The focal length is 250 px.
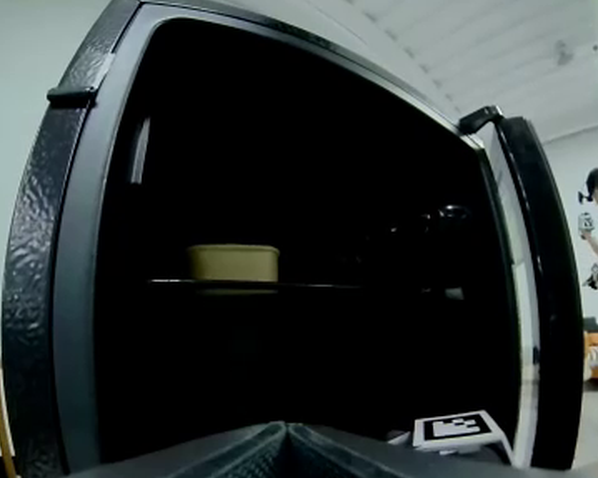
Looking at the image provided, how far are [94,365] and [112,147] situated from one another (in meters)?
0.082

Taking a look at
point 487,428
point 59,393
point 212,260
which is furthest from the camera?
point 212,260

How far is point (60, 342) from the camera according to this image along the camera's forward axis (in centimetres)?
5.8

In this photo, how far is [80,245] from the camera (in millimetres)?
71

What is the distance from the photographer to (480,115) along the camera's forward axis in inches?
10.15

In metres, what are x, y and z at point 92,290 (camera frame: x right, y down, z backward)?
(-0.070, 0.014, -0.069)

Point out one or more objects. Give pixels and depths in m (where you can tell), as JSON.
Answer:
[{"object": "container", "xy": [234, 262], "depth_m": 0.242}, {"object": "shelf", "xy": [317, 287]}]

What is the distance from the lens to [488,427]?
0.135 metres

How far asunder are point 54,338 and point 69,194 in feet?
0.169

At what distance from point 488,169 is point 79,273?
1.201ft

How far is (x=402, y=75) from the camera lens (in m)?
1.932

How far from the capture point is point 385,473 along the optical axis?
48 mm

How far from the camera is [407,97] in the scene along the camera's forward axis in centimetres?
20.9

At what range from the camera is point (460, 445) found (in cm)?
11.9

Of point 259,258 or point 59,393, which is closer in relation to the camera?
point 59,393

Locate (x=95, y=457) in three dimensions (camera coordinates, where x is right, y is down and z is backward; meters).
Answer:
(-0.070, 0.070, -0.049)
